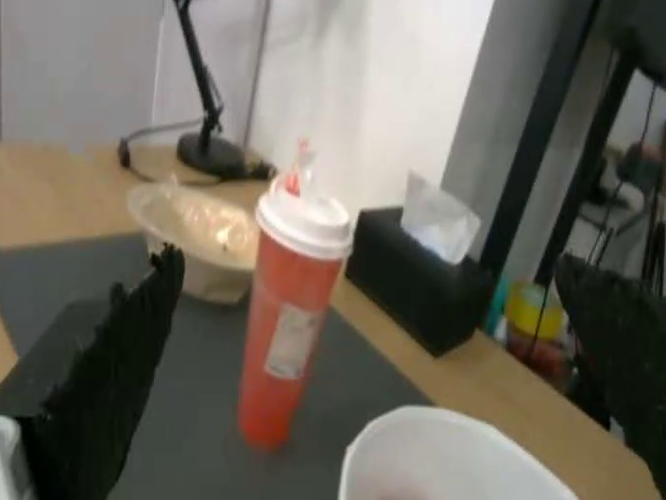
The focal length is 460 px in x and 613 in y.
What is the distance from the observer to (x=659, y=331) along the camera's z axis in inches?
3.55

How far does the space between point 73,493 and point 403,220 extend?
713mm

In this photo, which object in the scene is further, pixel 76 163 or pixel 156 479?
pixel 76 163

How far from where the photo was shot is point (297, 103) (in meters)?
1.070

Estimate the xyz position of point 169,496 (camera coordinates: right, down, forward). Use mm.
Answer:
(-143, 162, 396)

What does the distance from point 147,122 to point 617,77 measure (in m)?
1.326

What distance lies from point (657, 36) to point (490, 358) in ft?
1.511

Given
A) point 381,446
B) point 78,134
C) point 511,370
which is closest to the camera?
point 381,446

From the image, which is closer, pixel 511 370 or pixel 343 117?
pixel 511 370

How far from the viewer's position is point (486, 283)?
0.736 metres

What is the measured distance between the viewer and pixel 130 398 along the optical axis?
96 mm

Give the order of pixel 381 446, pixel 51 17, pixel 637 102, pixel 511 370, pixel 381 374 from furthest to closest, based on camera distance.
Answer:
pixel 637 102
pixel 51 17
pixel 511 370
pixel 381 374
pixel 381 446

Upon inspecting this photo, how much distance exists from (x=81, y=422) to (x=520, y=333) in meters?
1.019

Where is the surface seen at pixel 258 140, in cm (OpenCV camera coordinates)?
(-18.9, -20.8, 116.9)

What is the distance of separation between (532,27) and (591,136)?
1.661 ft

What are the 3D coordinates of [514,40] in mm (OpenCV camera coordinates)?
(330, -287, 836)

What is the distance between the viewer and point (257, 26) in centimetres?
109.4

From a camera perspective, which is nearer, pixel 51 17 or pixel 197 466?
pixel 197 466

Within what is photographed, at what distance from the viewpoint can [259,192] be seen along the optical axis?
97.2cm

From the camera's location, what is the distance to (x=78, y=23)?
3.787 feet

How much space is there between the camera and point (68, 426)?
0.248ft

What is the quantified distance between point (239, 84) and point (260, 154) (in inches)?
5.41

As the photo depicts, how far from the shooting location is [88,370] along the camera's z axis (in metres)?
0.081
